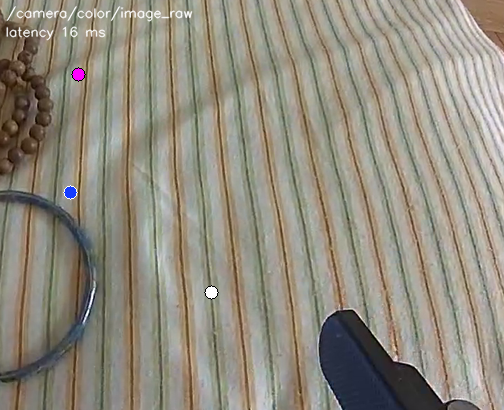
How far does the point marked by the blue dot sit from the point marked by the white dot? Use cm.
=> 6.3 centimetres.
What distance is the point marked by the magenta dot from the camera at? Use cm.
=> 19.1 centimetres.
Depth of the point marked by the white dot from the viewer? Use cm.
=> 15.8 centimetres.
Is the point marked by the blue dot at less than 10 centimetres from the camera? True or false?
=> False.
